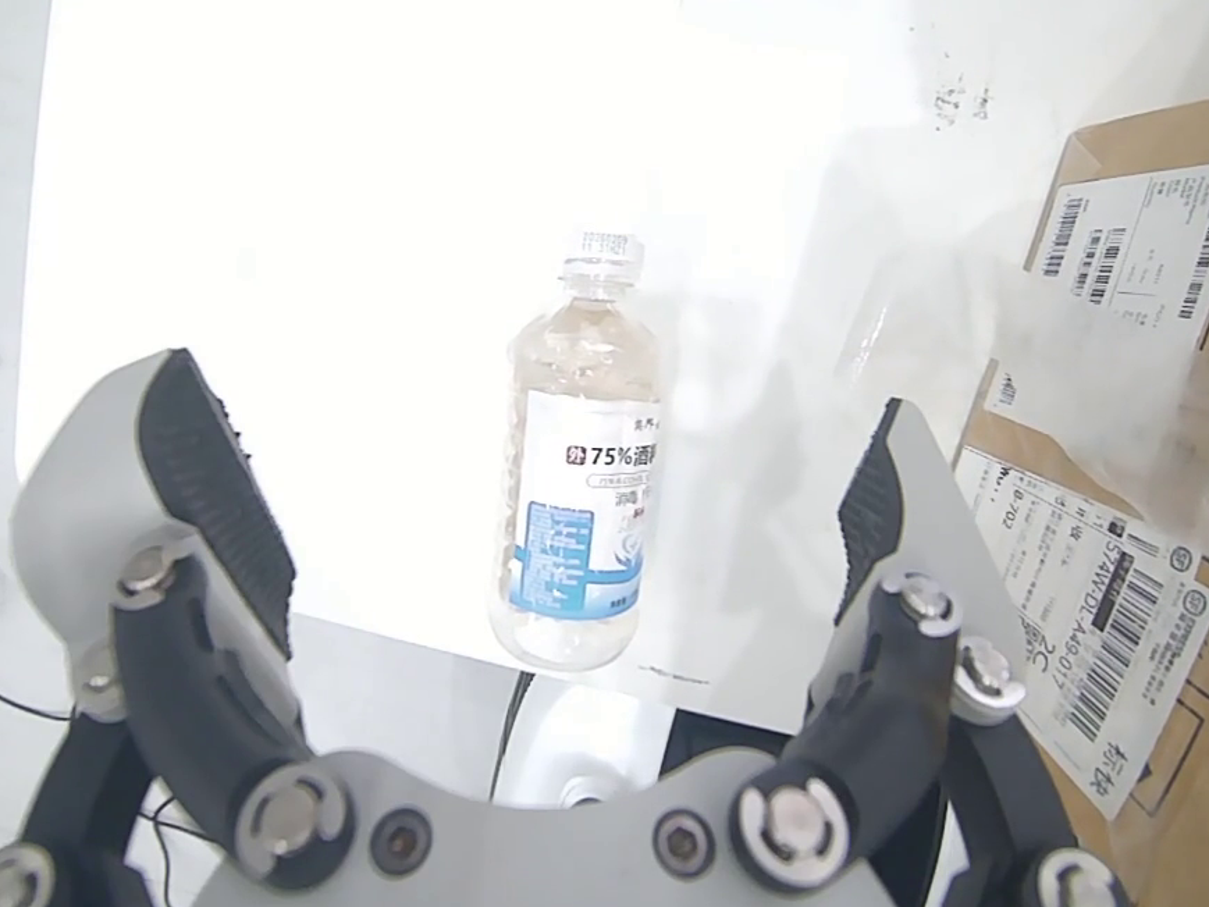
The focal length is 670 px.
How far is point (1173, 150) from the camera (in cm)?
21.6
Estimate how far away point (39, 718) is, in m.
1.093
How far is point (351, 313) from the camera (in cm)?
31.8
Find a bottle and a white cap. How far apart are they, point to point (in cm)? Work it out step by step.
Bottle: pixel (582, 445), depth ≈ 25.4 cm
White cap: pixel (594, 252), depth ≈ 26.1 cm
Gap across the image ≈ 7.5 cm
Depth gap = 26.1 - 25.4 = 0.7 cm
Total distance = √(gap across the image² + depth gap²) = √(7.5² + 0.7²) = 7.5 cm
